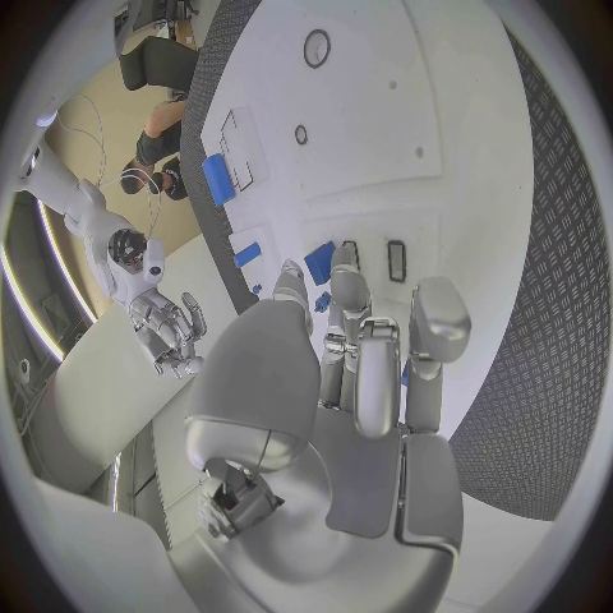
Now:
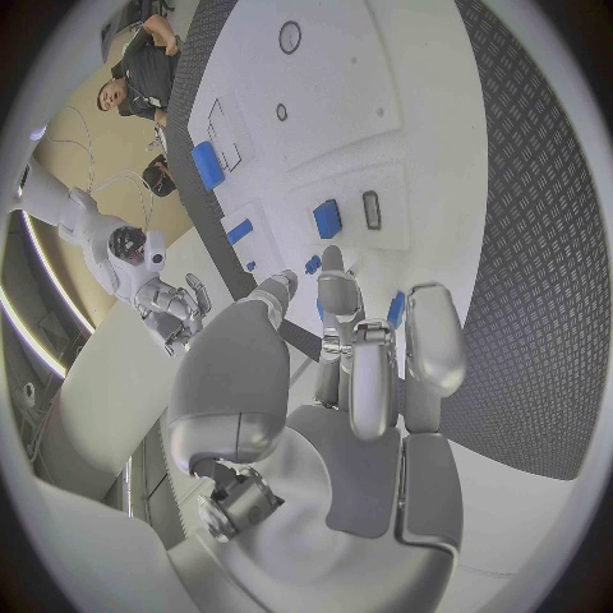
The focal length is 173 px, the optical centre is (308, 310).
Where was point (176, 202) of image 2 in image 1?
[187, 207]
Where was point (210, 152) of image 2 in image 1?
[221, 166]
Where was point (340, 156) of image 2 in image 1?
[365, 194]
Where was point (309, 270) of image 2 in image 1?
[319, 308]
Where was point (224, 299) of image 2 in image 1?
[227, 310]
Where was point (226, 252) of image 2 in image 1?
[233, 270]
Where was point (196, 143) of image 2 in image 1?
[208, 154]
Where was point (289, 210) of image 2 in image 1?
[302, 242]
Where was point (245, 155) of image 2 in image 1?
[258, 175]
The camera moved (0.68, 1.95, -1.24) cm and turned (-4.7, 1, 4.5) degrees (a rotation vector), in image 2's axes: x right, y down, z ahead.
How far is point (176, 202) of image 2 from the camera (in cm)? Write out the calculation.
In image 1: (187, 207)
Lens distortion: too large to triangulate
Estimated depth ≈ 112.1 cm
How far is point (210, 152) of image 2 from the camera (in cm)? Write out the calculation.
In image 1: (221, 166)
Lens distortion: too large to triangulate
Estimated depth ≈ 18.8 cm
